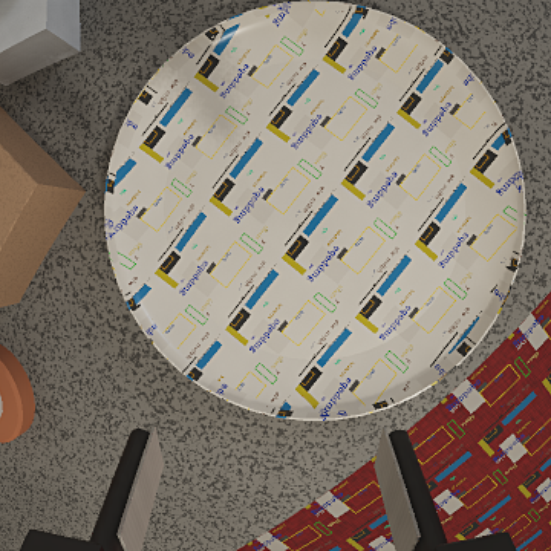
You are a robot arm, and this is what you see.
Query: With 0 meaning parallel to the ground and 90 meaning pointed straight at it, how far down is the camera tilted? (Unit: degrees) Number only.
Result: 81
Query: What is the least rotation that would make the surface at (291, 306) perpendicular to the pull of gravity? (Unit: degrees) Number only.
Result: 0
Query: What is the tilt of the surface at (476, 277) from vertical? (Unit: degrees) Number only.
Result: 67
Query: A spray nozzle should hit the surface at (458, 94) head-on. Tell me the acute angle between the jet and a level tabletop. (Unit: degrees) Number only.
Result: 61
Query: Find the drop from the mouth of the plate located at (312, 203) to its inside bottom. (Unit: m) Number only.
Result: 0.021
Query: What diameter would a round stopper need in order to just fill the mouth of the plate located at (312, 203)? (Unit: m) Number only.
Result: 0.254
